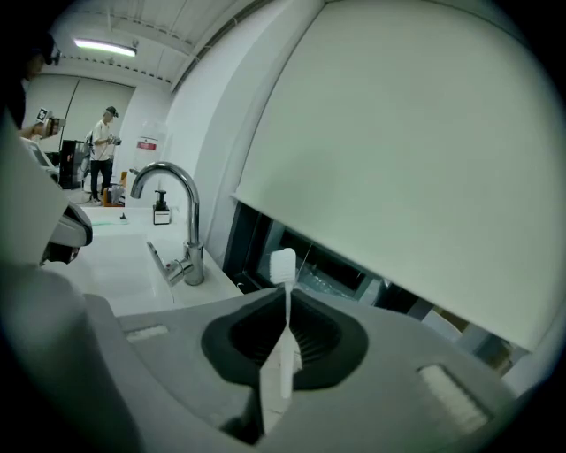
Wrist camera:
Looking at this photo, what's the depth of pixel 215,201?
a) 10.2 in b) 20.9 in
b

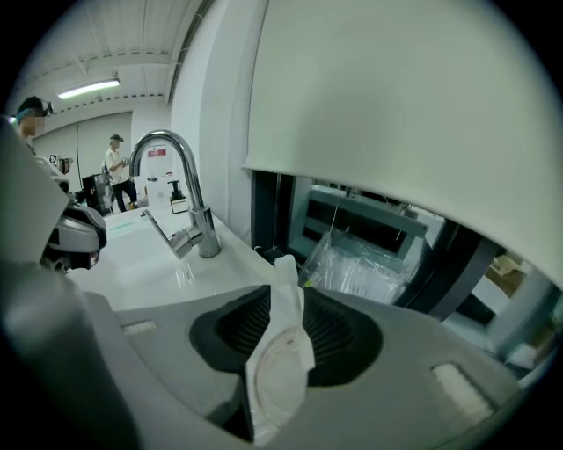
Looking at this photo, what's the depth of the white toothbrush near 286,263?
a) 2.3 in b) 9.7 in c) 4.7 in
c

